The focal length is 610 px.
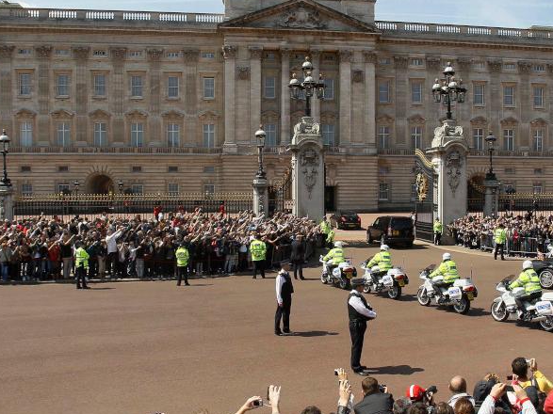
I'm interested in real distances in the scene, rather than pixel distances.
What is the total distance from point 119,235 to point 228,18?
1518 inches

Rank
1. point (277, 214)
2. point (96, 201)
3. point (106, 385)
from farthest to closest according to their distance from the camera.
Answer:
point (96, 201) → point (277, 214) → point (106, 385)

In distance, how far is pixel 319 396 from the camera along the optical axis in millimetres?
8486

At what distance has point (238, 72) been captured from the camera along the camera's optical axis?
55502 millimetres

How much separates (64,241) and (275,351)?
1222 centimetres

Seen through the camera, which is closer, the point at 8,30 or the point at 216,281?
the point at 216,281

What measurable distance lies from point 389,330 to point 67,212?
3240cm

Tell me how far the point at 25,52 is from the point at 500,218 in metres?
44.5

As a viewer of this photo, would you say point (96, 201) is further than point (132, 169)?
No

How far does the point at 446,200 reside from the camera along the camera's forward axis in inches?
1160

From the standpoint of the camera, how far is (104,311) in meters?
15.0

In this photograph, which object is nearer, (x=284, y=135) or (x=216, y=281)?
(x=216, y=281)

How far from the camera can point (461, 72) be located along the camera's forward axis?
193 feet

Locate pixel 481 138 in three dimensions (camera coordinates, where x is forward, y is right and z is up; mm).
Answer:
(59240, 20251, 6737)

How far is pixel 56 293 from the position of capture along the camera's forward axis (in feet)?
59.0

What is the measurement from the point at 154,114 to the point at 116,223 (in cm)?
3277

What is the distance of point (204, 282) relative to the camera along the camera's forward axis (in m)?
19.8

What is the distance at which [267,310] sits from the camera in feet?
48.9

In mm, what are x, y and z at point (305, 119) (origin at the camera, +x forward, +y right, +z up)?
(29255, 1418, 4141)

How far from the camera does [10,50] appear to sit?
55582 mm

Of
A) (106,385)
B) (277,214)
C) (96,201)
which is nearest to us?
(106,385)

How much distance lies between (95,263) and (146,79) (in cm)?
3829

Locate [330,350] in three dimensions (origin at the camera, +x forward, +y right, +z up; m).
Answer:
(10.98, 0.97, -2.58)
